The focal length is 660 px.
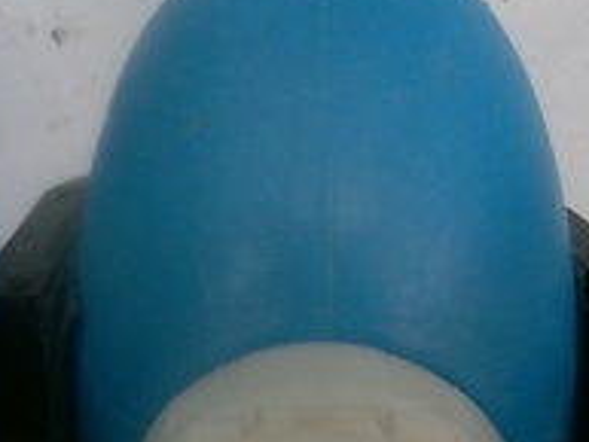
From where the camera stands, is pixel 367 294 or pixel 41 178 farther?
pixel 41 178

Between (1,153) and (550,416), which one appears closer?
(550,416)

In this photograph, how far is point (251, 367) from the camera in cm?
6.5

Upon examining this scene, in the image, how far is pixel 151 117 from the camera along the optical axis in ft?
0.256

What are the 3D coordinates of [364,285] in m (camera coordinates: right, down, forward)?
(0.007, 0.006, 0.070)

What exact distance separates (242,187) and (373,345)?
21 millimetres

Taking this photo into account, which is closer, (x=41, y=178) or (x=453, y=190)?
(x=453, y=190)

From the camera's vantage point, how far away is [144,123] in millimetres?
78

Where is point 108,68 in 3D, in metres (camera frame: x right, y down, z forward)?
(-0.088, -0.072, 0.301)

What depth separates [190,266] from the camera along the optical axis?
2.81 inches

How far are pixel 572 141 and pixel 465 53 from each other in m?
0.271

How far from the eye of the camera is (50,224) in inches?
3.35

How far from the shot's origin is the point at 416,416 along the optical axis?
59 mm

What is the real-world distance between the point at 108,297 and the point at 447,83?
4.7 centimetres

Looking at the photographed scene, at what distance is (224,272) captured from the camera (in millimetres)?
70

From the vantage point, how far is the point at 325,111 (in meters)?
0.074

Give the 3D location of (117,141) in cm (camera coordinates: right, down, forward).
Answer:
(-2.2, -1.0, 8.0)

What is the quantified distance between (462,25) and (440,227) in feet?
0.092

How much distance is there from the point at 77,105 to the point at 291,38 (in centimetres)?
25.2

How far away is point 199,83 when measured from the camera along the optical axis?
0.250 ft
